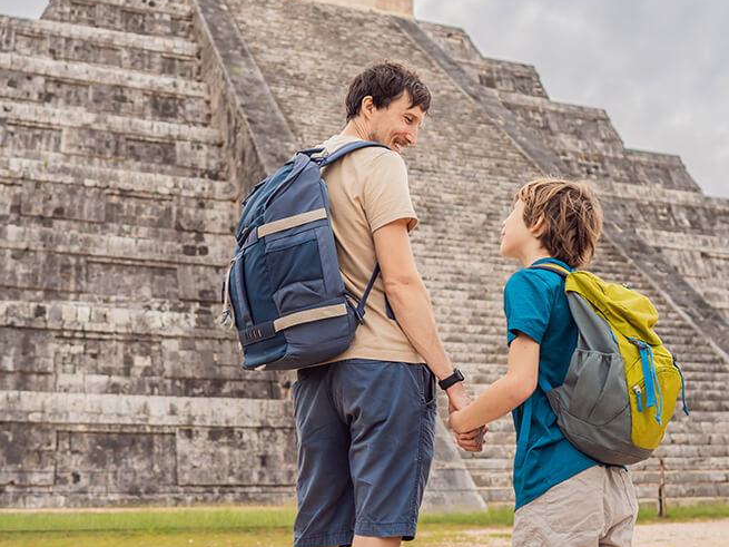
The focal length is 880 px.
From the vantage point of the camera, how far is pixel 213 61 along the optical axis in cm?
1664

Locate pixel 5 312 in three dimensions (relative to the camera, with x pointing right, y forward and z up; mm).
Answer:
(-4227, 10412, -451)

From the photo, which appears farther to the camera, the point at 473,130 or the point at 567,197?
the point at 473,130

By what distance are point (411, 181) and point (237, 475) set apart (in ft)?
21.3

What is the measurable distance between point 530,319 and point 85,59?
15552 millimetres

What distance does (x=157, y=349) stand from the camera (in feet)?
35.0

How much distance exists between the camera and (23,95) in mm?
14685

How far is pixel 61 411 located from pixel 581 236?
7.99 metres

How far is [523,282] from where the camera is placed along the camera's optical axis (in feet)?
8.59

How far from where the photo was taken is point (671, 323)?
43.5 feet

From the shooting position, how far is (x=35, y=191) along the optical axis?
12499 mm

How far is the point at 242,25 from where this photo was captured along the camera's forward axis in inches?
782

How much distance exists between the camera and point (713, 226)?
18281 millimetres

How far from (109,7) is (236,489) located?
502 inches

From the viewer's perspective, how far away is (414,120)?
10.1 feet

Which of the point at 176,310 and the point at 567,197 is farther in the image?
the point at 176,310

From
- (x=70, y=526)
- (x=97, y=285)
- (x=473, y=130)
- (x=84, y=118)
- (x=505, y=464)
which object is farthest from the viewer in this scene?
(x=473, y=130)

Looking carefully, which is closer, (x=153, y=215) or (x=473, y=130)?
(x=153, y=215)

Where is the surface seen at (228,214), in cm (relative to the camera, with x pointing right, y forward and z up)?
(-201, 1299, 88)

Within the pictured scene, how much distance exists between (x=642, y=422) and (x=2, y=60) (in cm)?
1480

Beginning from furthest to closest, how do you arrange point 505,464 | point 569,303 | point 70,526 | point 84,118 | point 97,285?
point 84,118
point 97,285
point 505,464
point 70,526
point 569,303

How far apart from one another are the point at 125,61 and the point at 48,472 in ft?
32.4

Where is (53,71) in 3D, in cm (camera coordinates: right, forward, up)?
(-536, 1509, 348)
